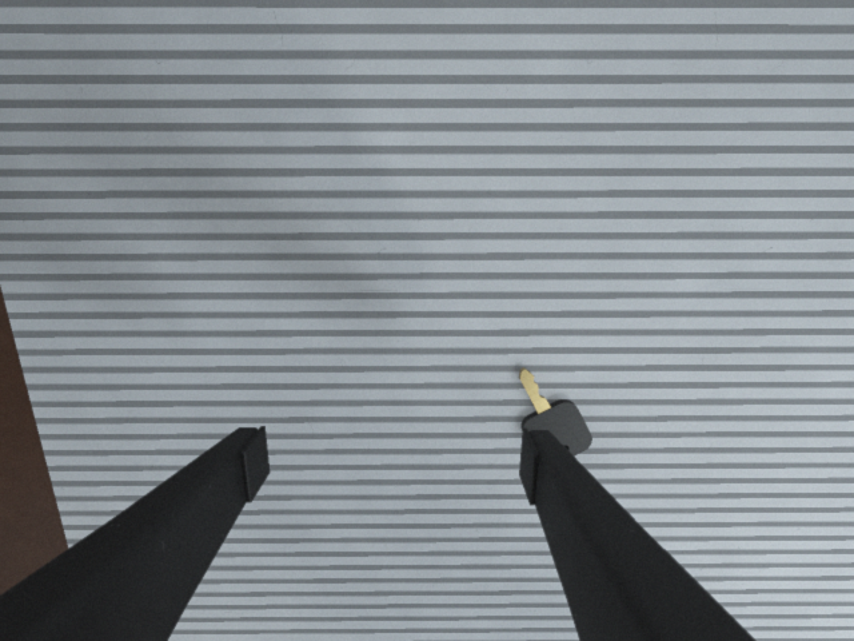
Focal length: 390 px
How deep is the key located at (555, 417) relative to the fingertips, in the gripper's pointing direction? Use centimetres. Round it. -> 5 cm
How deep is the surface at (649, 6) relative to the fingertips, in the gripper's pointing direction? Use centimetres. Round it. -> 6 cm
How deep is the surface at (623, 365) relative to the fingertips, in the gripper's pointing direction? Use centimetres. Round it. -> 6 cm
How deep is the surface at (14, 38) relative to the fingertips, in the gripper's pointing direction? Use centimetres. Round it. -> 6 cm
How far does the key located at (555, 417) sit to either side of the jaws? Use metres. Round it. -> 0.07 m right
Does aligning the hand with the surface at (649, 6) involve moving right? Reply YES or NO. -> YES
